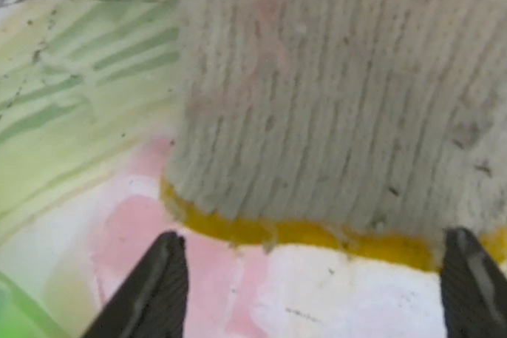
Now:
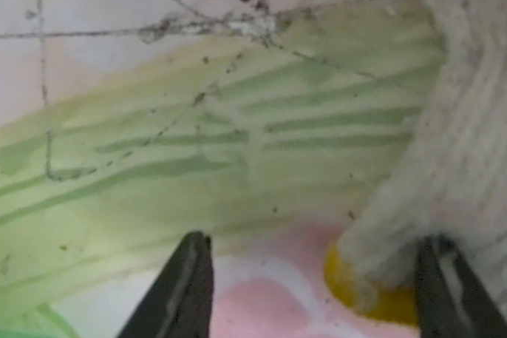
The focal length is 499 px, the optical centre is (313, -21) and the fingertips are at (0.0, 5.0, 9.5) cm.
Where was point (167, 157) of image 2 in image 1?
[29, 112]
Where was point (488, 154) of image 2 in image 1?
[217, 45]
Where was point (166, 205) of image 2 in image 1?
[42, 153]
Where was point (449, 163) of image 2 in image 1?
[194, 63]
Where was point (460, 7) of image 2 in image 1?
out of view
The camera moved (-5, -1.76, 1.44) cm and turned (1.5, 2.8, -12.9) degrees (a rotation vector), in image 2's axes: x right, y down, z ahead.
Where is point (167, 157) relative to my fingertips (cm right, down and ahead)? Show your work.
Match in image 1: (29, 112)
Lens distortion: small
Corrected for the turn = (29, 112) rotated by (-1.5, -2.8, 12.9) degrees = (-31, 58)
Disparity in x = -31 - 167 = -198 px
Pixels from centre = -31 - 313 = -344 px
Depth = (focal length * move right - pixels from centre * move ahead) / disparity = (499 * (-5) - (-344) * 1.44) / (-198) = (-2495 - (-495.36)) / (-198) = -1999.64 / (-198) = 10.1 cm
Right of the camera: about -3.0 cm
Down from the camera: about 3.4 cm
From the fingertips = (right, down, depth) - fingertips = (-3.0, 3.4, 10.1) - (0.0, 5.0, 9.5) = (-3.0, -1.6, 0.6) cm
Between the fingers? maybe
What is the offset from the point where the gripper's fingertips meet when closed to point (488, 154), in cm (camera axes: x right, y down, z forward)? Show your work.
Match in image 1: (217, 45)
Lens distortion: small
Corrected for the turn = (217, 45) rotated by (-1.5, -2.8, 12.9) degrees = (177, 33)
Disparity in x = 177 - 488 = -311 px
Pixels from centre = 177 - 313 = -136 px
Depth = (focal length * move right - pixels from centre * move ahead) / disparity = (499 * (-5) - (-136) * 1.44) / (-311) = (-2495 - (-195.84)) / (-311) = -2299.16 / (-311) = 7.4 cm
Right of the camera: about 2.6 cm
Down from the camera: about 2.4 cm
From the fingertips = (right, down, depth) - fingertips = (2.6, 2.4, 7.4) - (0.0, 5.0, 9.5) = (2.6, -2.6, -2.1) cm
Between the fingers? no
